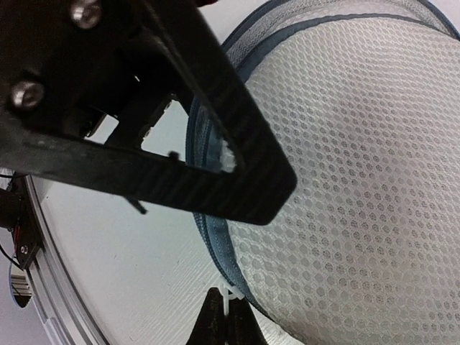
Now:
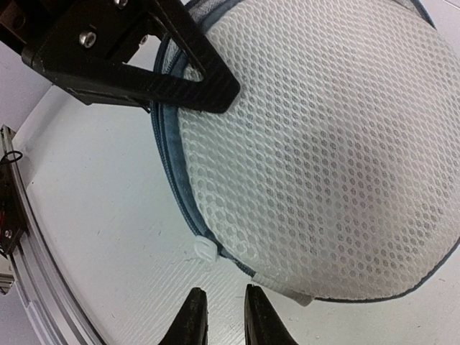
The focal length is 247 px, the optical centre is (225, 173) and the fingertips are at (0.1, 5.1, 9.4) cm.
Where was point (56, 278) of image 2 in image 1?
[73, 296]
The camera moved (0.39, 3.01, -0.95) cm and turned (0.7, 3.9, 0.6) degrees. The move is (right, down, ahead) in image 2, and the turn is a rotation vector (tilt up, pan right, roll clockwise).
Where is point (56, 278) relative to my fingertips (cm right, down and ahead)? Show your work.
Same point in image 1: (73, 296)
Lens distortion: too large to triangulate
Estimated depth ~ 23.2 cm
Right of the camera ~ -20.4 cm
Down from the camera ~ 12.7 cm
Offset = (right, down, depth) - fingertips = (-20.4, 12.7, 23.2) - (0.1, 5.1, 9.4) = (-20.5, 7.6, 13.8) cm
Would the fingertips close on that exact spot? no
